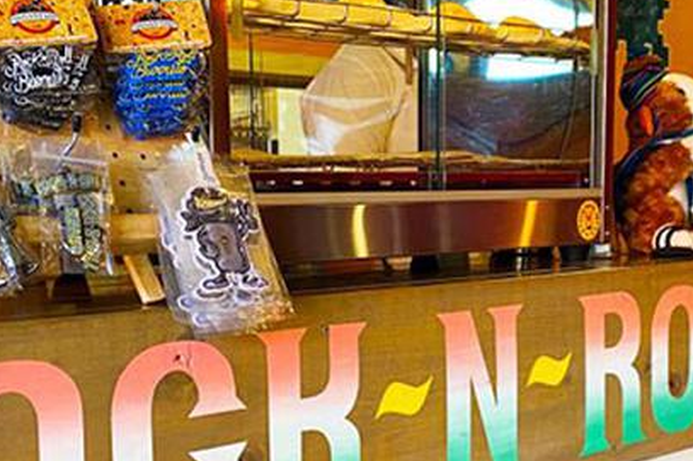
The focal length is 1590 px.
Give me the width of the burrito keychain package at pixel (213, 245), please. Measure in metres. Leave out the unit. 0.09
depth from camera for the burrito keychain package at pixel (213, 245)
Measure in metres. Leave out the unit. 1.34
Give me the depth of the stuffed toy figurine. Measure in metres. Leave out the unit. 2.03
